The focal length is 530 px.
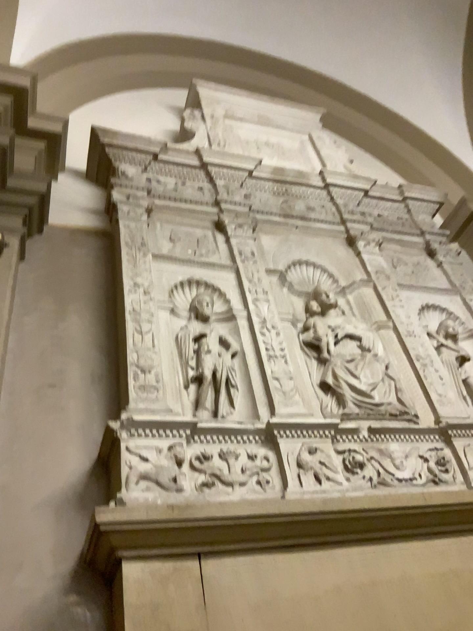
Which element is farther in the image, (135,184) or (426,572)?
(135,184)

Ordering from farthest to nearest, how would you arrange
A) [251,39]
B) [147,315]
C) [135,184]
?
1. [251,39]
2. [135,184]
3. [147,315]

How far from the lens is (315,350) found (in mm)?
2391

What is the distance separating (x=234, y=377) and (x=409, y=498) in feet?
2.61

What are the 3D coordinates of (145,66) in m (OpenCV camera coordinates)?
(-0.67, -1.79, 3.85)

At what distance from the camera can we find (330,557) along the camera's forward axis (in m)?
1.67

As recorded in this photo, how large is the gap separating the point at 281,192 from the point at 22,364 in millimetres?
1844

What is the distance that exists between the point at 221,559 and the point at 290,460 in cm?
46

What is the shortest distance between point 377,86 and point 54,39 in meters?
2.48

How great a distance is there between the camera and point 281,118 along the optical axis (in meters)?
3.75

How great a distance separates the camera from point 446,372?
2.55 metres

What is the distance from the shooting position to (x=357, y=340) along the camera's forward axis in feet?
8.17

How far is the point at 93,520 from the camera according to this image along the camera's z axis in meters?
1.58

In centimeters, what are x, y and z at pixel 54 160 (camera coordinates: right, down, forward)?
(-94, -79, 272)

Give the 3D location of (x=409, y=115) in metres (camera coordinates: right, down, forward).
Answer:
(1.37, -1.58, 4.24)

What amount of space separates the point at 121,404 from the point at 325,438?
0.81 meters

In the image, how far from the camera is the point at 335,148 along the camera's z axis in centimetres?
367

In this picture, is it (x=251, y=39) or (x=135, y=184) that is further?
(x=251, y=39)

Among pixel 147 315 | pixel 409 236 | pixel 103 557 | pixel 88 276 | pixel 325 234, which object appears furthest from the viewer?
pixel 409 236

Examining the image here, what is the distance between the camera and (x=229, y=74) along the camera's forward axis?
4246 millimetres

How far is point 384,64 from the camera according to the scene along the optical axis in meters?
4.23

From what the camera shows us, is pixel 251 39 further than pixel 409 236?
Yes

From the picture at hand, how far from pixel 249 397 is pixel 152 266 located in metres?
0.77
